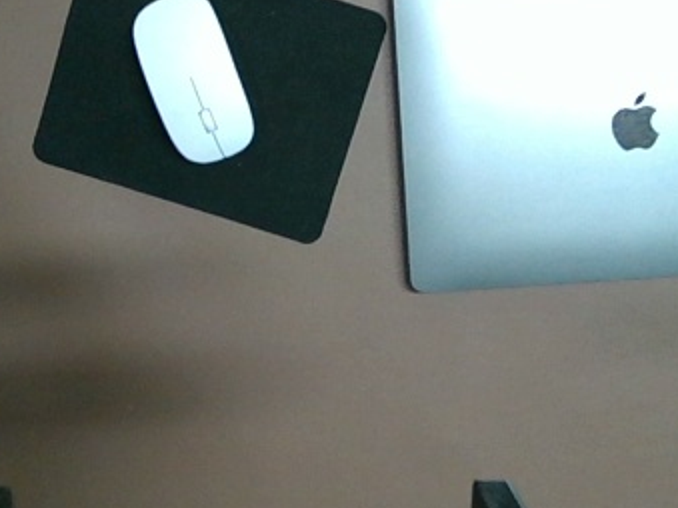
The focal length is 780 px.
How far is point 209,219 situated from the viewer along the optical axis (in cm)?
52.8

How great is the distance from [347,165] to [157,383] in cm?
20.4

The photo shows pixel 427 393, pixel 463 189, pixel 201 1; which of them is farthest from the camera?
pixel 427 393

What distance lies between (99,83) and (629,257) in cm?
37.5

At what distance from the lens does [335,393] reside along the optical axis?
552mm

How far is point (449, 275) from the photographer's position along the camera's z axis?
532 mm

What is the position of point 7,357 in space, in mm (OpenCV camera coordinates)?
(-237, 73, 543)

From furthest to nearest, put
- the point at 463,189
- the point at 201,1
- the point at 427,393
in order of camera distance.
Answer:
1. the point at 427,393
2. the point at 463,189
3. the point at 201,1

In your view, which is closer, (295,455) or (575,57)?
(575,57)

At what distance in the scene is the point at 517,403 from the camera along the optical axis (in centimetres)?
55.6

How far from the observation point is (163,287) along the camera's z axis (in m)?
0.54

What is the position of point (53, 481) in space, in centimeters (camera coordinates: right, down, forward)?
(-20.8, 16.5, 56.1)

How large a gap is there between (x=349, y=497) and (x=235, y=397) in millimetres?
110

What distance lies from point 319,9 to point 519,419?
0.32 metres

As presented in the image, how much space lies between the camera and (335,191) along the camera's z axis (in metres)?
0.53

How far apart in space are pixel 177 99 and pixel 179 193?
6.7 cm

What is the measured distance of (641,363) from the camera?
55.2cm

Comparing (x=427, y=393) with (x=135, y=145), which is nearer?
(x=135, y=145)

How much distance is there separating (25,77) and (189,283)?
17.9 cm

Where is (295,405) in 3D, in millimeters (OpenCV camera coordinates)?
(-32, 106, 553)

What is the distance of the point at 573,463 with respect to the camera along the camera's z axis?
0.56 m

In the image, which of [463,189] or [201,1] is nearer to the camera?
[201,1]

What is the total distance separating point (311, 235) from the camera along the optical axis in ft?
1.75
